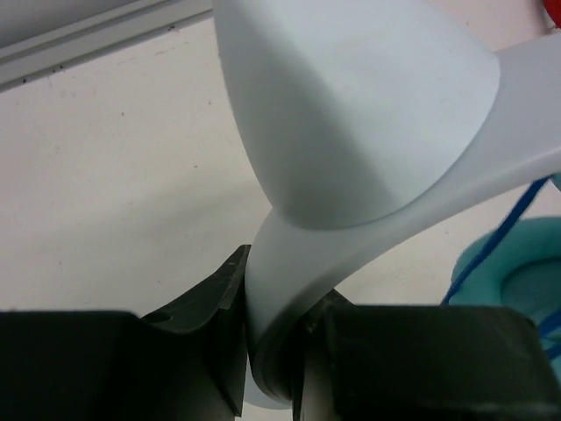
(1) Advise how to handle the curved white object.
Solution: Hold it firmly but gently by its narrow end, and move it slowly so its wide part doesn't knock into anything nearby.
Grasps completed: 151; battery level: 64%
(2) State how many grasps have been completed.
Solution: 151 grasps have been completed.
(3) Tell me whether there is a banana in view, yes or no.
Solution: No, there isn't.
(4) Say the depth of pixel (142,303). (in inches) Round it.
Solution: 17 in
(5) Please report the distance between the lens and the point at pixel (351,132). (in inches) Round it.
Solution: 3 in
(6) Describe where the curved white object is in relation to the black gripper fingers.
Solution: The lower end of the curved white object is between the black gripper fingers.
(7) distance camera pixel (224,181)
(in inches) Round it.
Solution: 17 in
